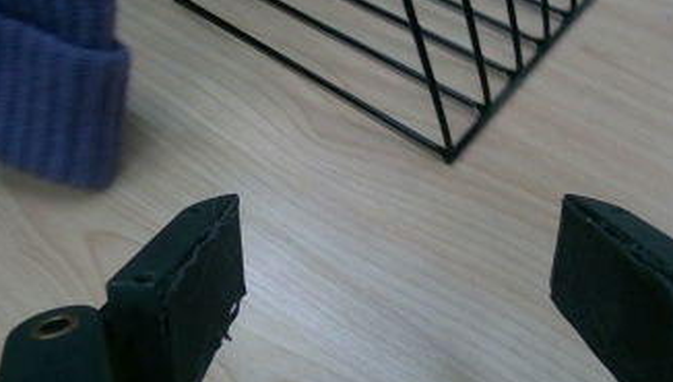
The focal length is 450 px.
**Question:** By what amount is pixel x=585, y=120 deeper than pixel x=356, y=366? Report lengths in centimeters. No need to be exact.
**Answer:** From the viewpoint, pixel x=585, y=120 is farther than pixel x=356, y=366 by approximately 5 centimetres.

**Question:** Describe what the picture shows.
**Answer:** Two dark gripper fingers are spread apart over a light wood surface, with part of a black wire basket or rack at the top and a blue-purple ribbed knit item at the upper left.

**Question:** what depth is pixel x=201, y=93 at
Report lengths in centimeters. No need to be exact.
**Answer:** The depth of pixel x=201, y=93 is 23 centimetres.

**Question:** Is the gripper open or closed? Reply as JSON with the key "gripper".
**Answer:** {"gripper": "open"}

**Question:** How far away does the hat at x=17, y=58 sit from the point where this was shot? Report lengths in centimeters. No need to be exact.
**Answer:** The distance from the camera to the hat at x=17, y=58 is 17 centimetres.

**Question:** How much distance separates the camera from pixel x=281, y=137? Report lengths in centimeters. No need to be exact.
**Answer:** The image puts pixel x=281, y=137 at a depth of 21 centimetres.

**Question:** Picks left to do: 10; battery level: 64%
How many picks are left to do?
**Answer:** There are 10 picks left to do.

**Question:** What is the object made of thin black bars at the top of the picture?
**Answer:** a black wire basket or rack

